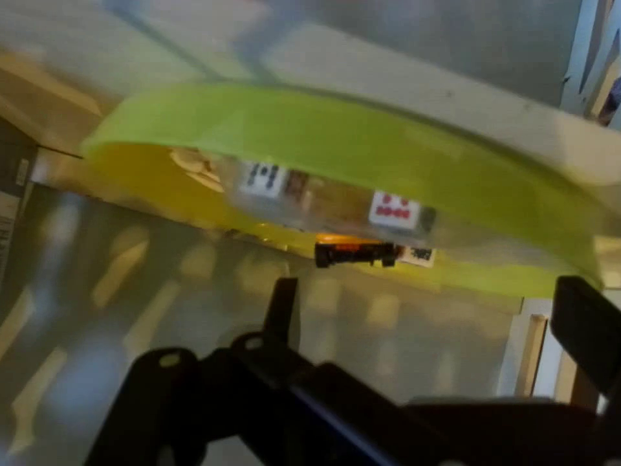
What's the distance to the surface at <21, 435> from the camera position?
Approx. 33.3 centimeters
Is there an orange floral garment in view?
No
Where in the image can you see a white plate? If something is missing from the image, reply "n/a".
n/a
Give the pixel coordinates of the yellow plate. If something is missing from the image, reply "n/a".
<323, 130>
